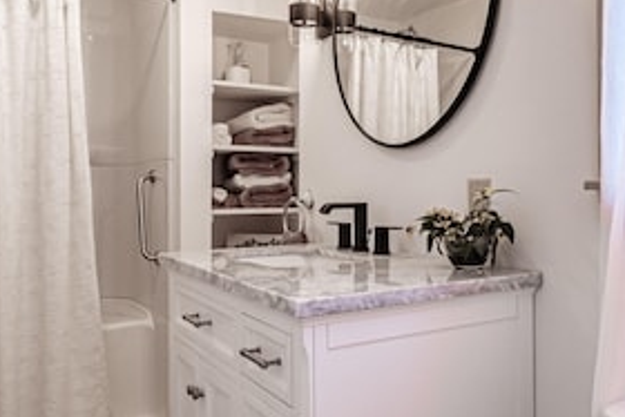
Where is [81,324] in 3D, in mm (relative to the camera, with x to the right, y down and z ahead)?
(-943, 477, 2703)

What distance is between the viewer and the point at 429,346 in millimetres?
1238

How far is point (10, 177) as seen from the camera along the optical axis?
2568mm

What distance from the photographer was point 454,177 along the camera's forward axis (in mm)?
1640

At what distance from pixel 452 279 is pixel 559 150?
0.38 meters

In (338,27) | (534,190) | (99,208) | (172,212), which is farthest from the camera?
(99,208)

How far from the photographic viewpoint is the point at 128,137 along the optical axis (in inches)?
140

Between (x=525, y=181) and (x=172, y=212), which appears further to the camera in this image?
(x=172, y=212)

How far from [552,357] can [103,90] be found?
116 inches

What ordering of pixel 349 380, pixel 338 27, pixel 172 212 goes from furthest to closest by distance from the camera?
pixel 172 212
pixel 338 27
pixel 349 380

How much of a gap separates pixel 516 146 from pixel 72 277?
1.99 m

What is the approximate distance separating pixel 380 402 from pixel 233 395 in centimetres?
38

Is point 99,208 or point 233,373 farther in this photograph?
point 99,208

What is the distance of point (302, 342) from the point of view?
112 centimetres

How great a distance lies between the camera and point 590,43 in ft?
4.03

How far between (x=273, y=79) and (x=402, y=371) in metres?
2.25

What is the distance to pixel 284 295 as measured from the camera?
1.15m

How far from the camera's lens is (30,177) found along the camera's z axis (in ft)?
8.73

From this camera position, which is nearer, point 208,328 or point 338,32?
point 208,328

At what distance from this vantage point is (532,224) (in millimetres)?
1391

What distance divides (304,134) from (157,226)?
100 cm

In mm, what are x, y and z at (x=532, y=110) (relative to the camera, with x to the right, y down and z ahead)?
(519, -231, 1379)

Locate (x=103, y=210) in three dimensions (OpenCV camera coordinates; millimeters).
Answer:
(-1127, 4, 3534)
